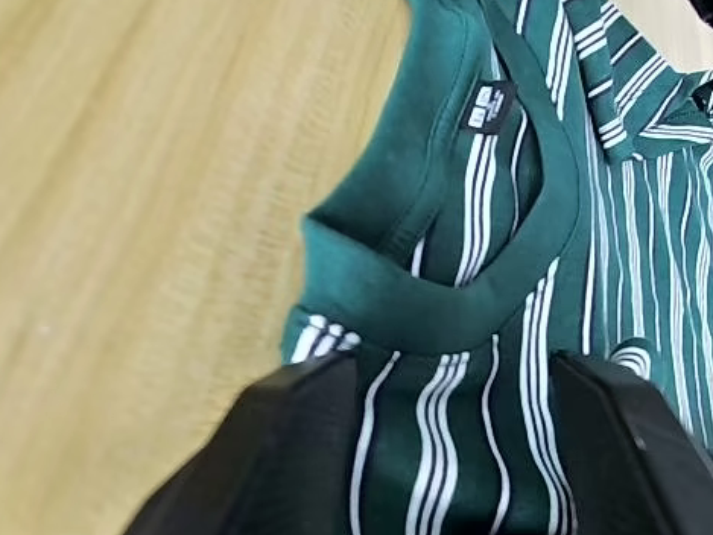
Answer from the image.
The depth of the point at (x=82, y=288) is one hundred fourteen millimetres.
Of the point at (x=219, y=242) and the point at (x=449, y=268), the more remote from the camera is the point at (x=449, y=268).
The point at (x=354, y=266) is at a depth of one hundred thirty-three millimetres.
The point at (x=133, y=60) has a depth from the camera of one hundred thirty-nine millimetres.
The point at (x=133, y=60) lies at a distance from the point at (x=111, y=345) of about seventy-eight millimetres.
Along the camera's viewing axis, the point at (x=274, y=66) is one hundred sixty-one millimetres out.
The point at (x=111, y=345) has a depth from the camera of one hundred thirteen millimetres.
